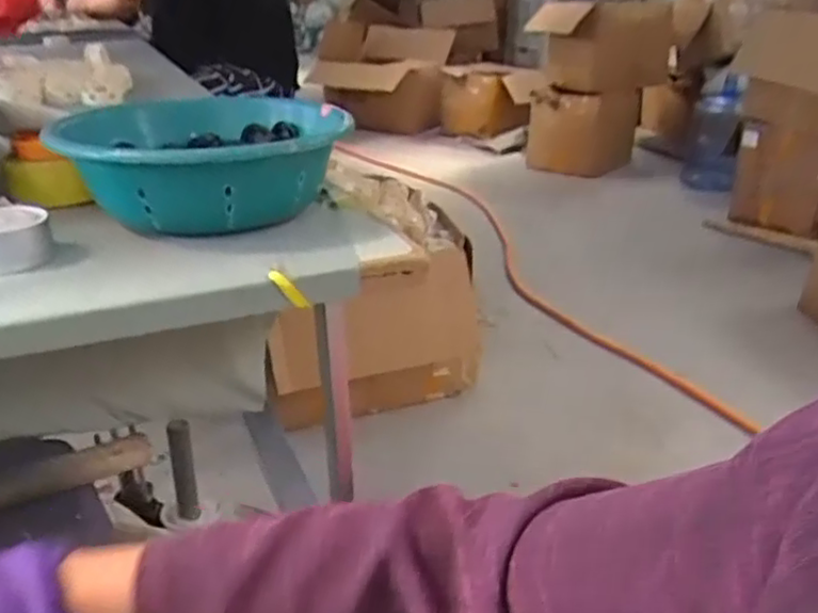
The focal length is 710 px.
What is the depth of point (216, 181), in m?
0.628
